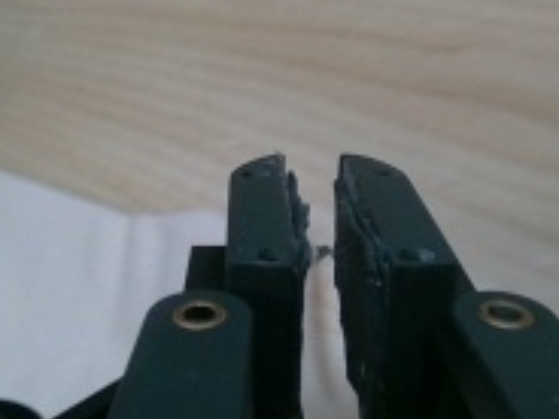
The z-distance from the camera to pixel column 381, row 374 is 79 mm.
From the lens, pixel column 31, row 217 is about 186 mm away.
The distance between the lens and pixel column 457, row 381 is 72 mm.
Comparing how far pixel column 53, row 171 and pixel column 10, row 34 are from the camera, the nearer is pixel column 53, row 171.
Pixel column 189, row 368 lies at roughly 64 mm from the camera.
